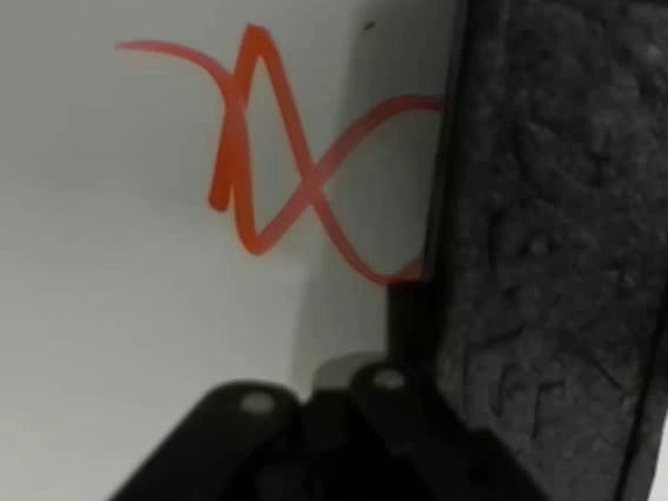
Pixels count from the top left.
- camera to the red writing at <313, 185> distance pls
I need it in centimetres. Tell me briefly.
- Its depth is about 20.3 cm.
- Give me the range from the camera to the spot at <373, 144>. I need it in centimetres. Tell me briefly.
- The camera is 19.8 cm from the spot at <373, 144>.
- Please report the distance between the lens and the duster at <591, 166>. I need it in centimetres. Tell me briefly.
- Close to 14.9 cm.
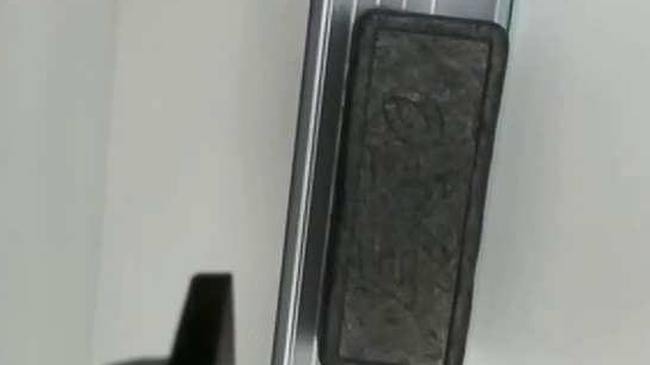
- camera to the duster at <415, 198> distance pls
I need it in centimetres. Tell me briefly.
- Its depth is about 31.6 cm.
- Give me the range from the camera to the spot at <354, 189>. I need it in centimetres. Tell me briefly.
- The camera is 31.3 cm from the spot at <354, 189>.
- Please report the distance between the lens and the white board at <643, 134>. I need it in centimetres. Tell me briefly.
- Close to 31.7 cm.
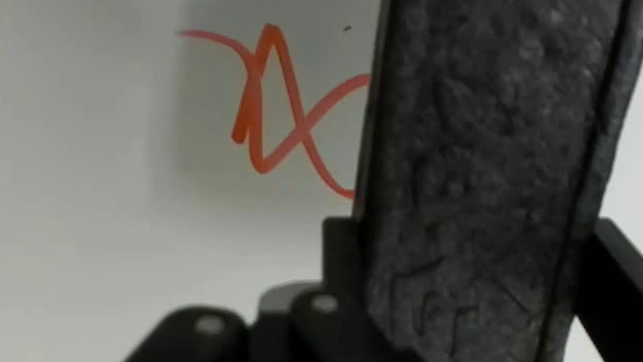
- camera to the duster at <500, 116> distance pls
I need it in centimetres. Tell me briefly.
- Its depth is about 15.2 cm.
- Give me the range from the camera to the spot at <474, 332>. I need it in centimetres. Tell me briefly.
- The camera is 16.9 cm from the spot at <474, 332>.
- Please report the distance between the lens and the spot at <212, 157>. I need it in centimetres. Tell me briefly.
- Close to 27.0 cm.
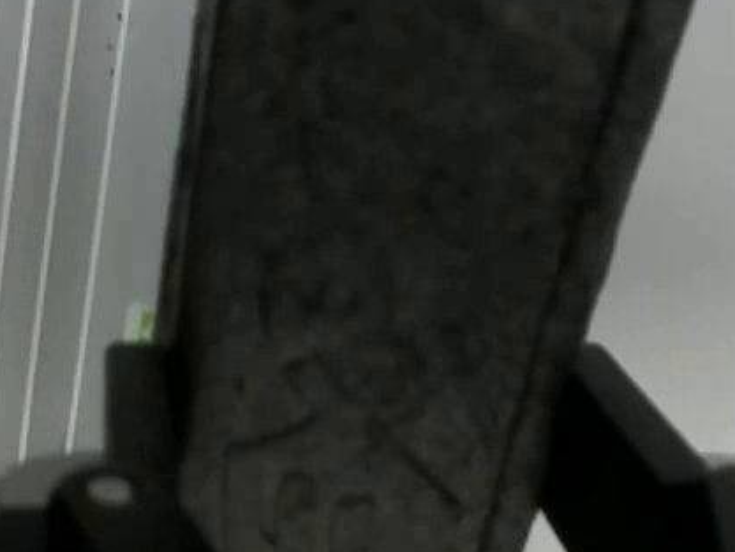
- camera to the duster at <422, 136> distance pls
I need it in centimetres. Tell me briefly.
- Its depth is about 15.5 cm.
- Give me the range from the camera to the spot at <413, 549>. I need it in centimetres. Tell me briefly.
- The camera is 17.6 cm from the spot at <413, 549>.
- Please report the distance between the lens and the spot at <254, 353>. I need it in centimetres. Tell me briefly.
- Close to 16.3 cm.
